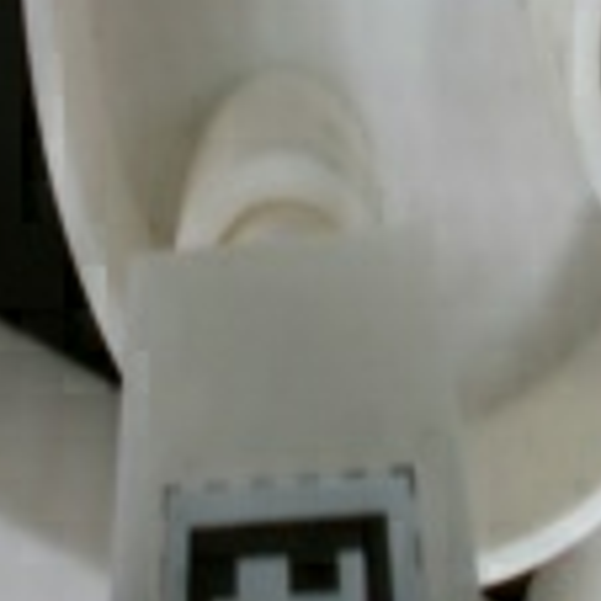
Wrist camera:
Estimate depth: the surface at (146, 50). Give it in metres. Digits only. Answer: 0.120
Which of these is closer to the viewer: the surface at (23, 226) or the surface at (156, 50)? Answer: surface at (156, 50)
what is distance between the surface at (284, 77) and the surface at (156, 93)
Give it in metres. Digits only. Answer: 0.019
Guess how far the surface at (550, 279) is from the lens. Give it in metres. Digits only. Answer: 0.131
